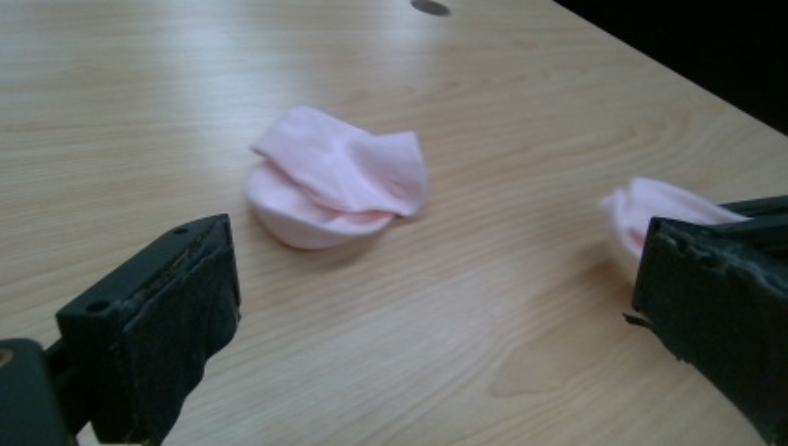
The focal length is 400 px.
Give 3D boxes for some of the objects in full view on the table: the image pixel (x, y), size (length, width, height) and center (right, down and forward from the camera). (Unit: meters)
1. pink cloth: [322, 181]; [0.088, 0.087, 0.028]; [-0.037, -0.029, 0.216] m

